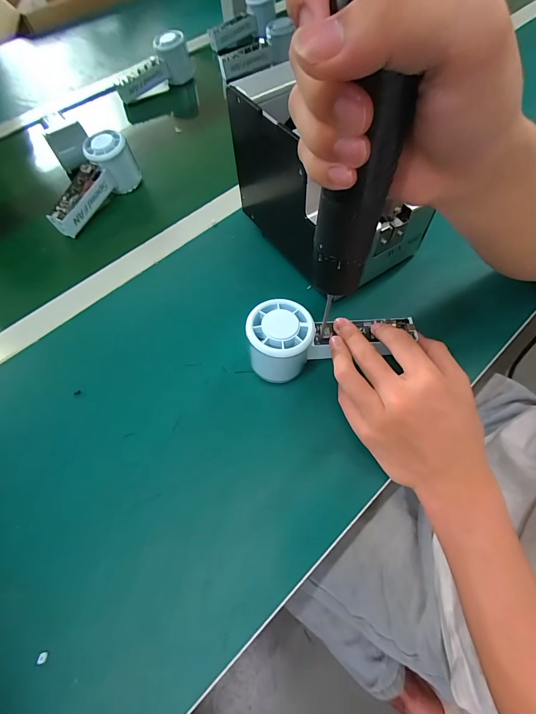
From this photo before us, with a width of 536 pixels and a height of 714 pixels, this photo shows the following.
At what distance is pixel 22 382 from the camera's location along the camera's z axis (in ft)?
1.099

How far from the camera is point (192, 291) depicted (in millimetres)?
397

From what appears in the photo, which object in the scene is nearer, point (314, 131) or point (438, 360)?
point (314, 131)

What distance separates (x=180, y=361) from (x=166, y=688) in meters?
0.249

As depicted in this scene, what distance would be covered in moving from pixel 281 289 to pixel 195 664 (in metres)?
0.334

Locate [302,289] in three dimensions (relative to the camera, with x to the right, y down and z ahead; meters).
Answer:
(0.039, -0.077, 0.380)

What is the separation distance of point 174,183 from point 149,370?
0.367 m

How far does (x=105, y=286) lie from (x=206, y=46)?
2.100ft

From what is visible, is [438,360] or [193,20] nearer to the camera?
[438,360]

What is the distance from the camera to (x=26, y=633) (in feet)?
0.791

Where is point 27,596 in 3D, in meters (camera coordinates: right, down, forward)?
(-0.181, 0.180, 0.251)

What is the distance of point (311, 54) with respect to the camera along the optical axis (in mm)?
107

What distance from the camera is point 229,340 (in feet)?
1.182

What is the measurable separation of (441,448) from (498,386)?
0.318 m

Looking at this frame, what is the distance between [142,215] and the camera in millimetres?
516

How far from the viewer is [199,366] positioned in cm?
34.0

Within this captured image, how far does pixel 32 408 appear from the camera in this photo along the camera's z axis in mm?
322

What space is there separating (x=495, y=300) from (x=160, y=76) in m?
0.689

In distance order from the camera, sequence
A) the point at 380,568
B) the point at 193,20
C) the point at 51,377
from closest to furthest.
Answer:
the point at 51,377 → the point at 380,568 → the point at 193,20

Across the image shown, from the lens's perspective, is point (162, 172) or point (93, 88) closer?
point (162, 172)

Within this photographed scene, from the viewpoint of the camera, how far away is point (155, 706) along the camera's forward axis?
0.217m

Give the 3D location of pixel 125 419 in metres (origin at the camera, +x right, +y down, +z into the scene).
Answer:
(-0.135, 0.059, 0.316)

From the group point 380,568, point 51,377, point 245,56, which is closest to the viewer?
point 51,377
